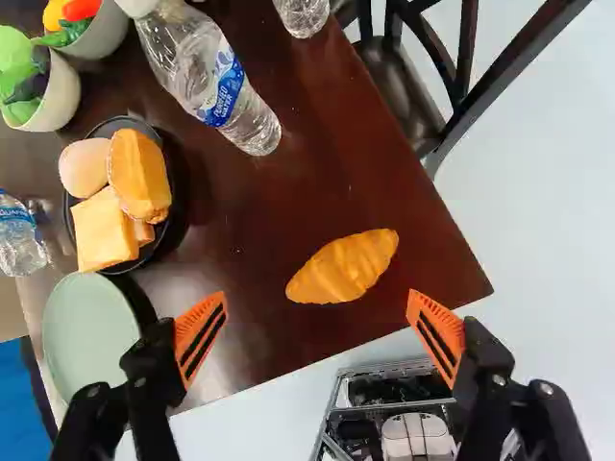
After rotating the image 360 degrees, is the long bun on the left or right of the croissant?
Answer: left
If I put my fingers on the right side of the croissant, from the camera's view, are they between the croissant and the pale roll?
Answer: no
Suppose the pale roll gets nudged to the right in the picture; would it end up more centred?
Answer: yes
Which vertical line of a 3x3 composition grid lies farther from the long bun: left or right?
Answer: right
